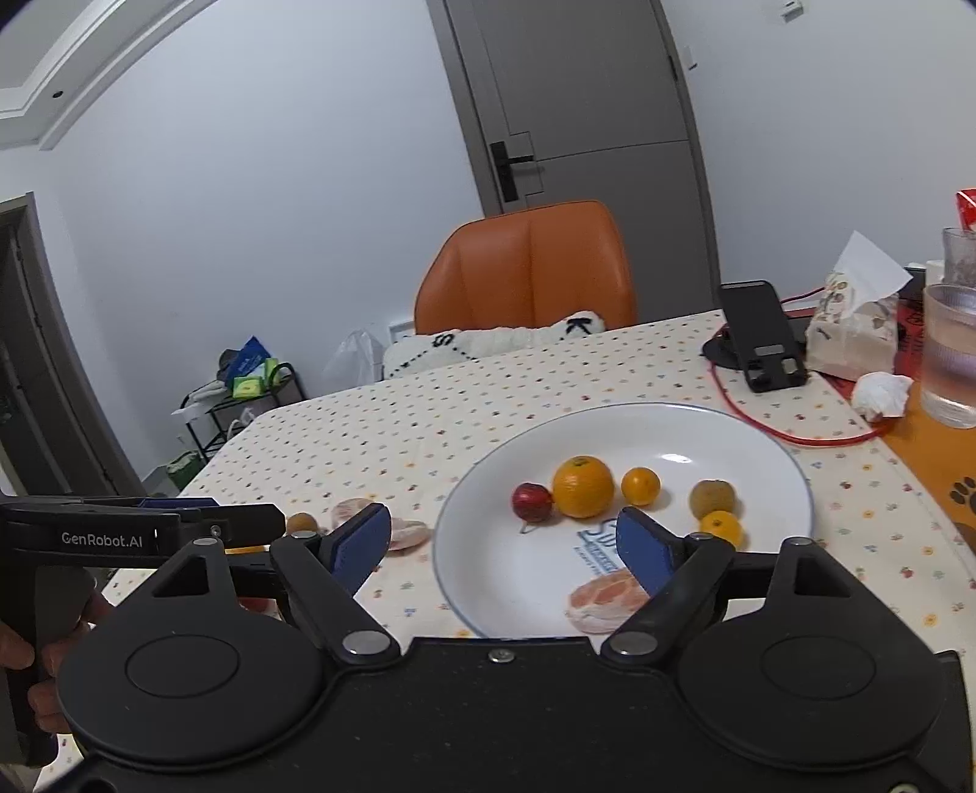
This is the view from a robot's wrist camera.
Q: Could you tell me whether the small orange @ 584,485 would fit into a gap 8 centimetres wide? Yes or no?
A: yes
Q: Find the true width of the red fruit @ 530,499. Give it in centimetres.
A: 2.6 centimetres
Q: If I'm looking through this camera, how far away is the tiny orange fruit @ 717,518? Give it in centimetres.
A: 21.4 centimetres
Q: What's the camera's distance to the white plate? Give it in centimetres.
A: 24.3 centimetres
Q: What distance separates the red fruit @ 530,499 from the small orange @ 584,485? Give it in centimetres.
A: 3.5 centimetres
